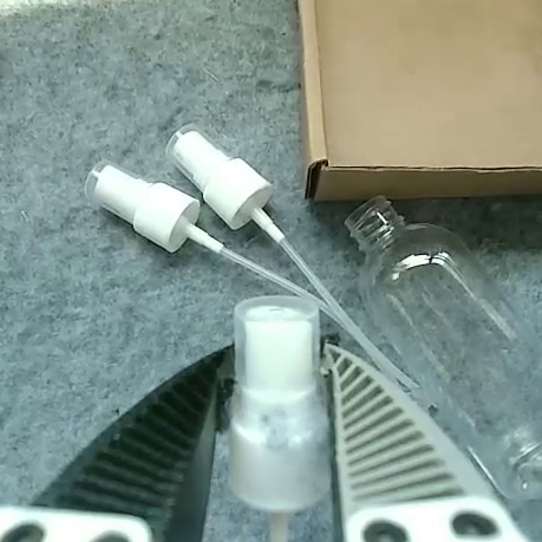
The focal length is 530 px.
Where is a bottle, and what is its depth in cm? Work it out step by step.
Location: (508, 400)
Edge pixels: (420, 383), (510, 308)
Apparent size = sqrt((510 - 420)^2 + (383 - 308)^2) = 117 px
True size ≈ 4.6 cm
Distance from the camera = focal length * true size / apparent size = 530 * 4.6 / 117 = 20.8 cm
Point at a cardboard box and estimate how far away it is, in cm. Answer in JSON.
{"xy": [435, 97], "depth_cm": 21.9}
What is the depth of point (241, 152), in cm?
22.2
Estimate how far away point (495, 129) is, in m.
0.22
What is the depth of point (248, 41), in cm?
22.8
